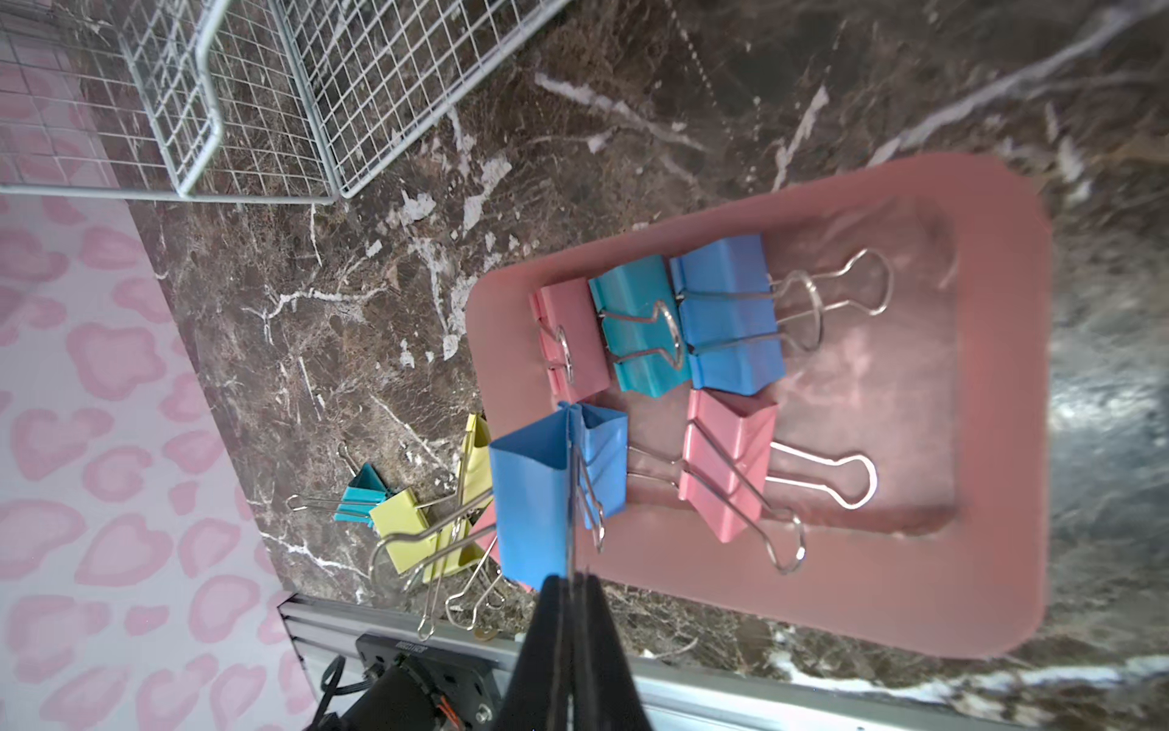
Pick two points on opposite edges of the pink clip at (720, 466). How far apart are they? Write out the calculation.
True size ~ 3.3 cm
Edge pixels: (685, 461), (766, 473)
Apparent size = sqrt((766 - 685)**2 + (473 - 461)**2) = 82 px
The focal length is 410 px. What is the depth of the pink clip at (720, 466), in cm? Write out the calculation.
Distance = focal length * true size / apparent size = 410 * 3.3 / 82 = 16.5 cm
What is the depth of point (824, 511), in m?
0.163
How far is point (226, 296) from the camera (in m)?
0.400
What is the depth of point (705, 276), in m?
0.146
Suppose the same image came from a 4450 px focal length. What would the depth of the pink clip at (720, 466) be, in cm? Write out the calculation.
Distance = focal length * true size / apparent size = 4450 * 3.3 / 82 = 179.1 cm
